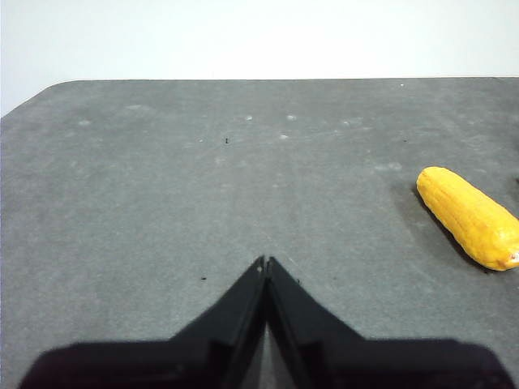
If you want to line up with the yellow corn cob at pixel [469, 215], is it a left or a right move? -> Right.
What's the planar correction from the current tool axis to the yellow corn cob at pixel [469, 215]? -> 16.2 cm to the right, 4.6 cm down.
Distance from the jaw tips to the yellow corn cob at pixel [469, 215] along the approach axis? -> 15.4 cm.
